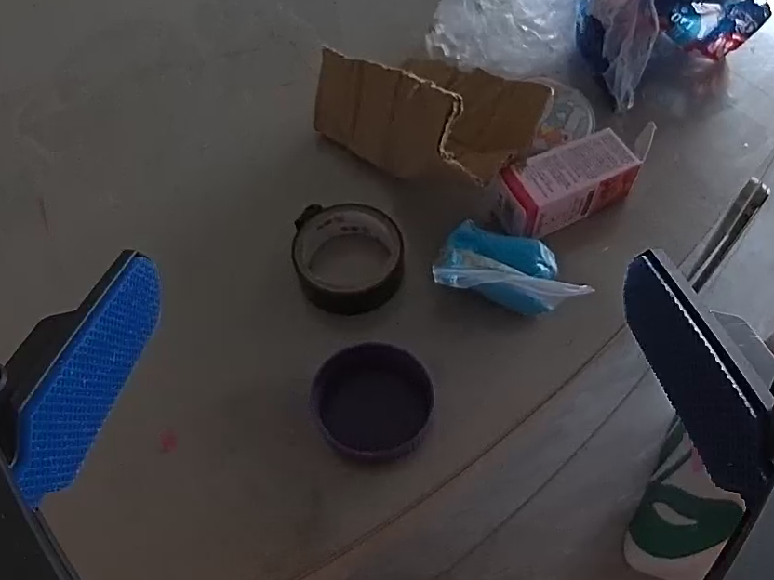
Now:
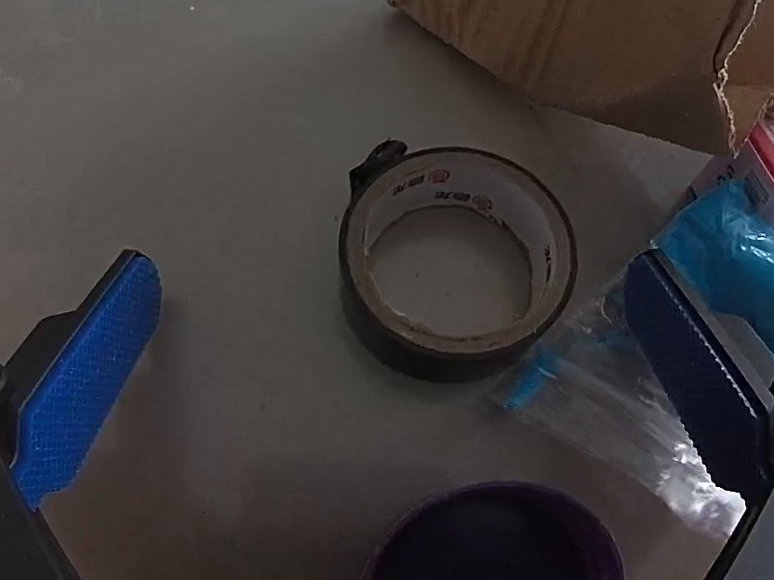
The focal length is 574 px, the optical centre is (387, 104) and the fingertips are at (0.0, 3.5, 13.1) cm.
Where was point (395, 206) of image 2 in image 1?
[321, 235]
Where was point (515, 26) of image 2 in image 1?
[377, 137]
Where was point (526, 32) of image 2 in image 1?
[381, 140]
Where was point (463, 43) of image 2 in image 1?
[355, 148]
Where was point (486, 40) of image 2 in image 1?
[364, 146]
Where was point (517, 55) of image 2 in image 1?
[380, 152]
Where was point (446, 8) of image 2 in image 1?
[343, 131]
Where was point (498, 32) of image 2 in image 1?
[369, 141]
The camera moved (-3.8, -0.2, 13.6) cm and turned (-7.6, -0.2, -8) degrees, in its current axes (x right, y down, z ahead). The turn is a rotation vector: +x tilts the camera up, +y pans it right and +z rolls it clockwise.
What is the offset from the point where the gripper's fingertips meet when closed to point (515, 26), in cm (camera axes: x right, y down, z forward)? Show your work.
In image 1: (377, 137)
Lens distortion: small
With the camera's turn undone = (377, 137) rotated by (7.6, 0.2, 8) degrees = (380, 59)
Shift in x = 380 - 515 = -135 px
Pixels from centre = 380 - 387 = -7 px
Depth = (focal length * move right - pixels from centre * move ahead) / shift = (574 * (-3.8) - (-7) * 13.6) / (-135) = (-2181.2 - (-95.2)) / (-135) = -2086 / (-135) = 15.5 cm
Right of the camera = (x - centre x) * depth / focal length = (515 - 387) * 15.5 / 574 = 3.5 cm
Down from the camera = (y - centre y) * depth / focal length = (26 - 104) * 15.5 / 574 = -2.1 cm
From the fingertips = (right, down, depth) - fingertips = (3.5, -2.1, 15.5) - (0.0, 3.5, 13.1) = (3.5, -5.6, 2.4) cm
Between the fingers? no
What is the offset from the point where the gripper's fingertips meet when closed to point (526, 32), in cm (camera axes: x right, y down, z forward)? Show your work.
In image 1: (381, 140)
Lens distortion: small
With the camera's turn undone = (381, 140) rotated by (7.6, 0.2, 8) degrees = (383, 63)
Shift in x = 383 - 526 = -143 px
Pixels from centre = 383 - 387 = -4 px
Depth = (focal length * move right - pixels from centre * move ahead) / shift = (574 * (-3.8) - (-4) * 13.6) / (-143) = (-2181.2 - (-54.4)) / (-143) = -2126.8 / (-143) = 14.9 cm
Right of the camera = (x - centre x) * depth / focal length = (526 - 387) * 14.9 / 574 = 3.6 cm
Down from the camera = (y - centre y) * depth / focal length = (32 - 104) * 14.9 / 574 = -1.9 cm
From the fingertips = (right, down, depth) - fingertips = (3.6, -1.9, 14.9) - (0.0, 3.5, 13.1) = (3.6, -5.4, 1.8) cm
Between the fingers? no
